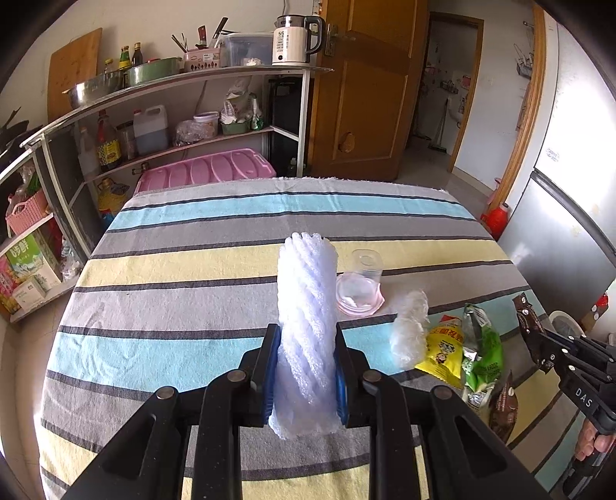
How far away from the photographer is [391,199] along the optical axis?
336 millimetres

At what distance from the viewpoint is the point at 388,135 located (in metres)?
1.258

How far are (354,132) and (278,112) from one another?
422 mm

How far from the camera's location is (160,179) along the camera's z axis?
0.757 meters

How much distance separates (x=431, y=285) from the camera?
218mm

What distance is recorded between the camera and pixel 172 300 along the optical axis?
7.19 inches

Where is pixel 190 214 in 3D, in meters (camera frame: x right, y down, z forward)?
(-0.147, -0.070, 0.272)

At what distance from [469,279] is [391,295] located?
0.378ft

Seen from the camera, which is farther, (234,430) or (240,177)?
(240,177)

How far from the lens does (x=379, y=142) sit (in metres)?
1.270

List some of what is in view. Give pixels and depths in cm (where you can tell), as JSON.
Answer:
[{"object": "metal shelf rack", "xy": [206, 75]}, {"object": "yellow packet", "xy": [447, 350], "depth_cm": 14.4}, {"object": "crumpled clear wrap", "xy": [410, 326]}, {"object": "white foam net sleeve", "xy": [308, 303]}]

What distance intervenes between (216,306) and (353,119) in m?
1.254

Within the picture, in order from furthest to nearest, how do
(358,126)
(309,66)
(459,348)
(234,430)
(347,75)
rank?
(358,126)
(347,75)
(309,66)
(459,348)
(234,430)

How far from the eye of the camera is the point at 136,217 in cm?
26.5

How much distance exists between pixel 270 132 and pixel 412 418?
1.340 m

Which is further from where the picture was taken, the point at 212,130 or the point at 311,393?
the point at 212,130

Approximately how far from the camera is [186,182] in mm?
728

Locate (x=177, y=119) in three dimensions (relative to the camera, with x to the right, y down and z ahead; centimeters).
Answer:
(-62.7, -73.8, 86.3)
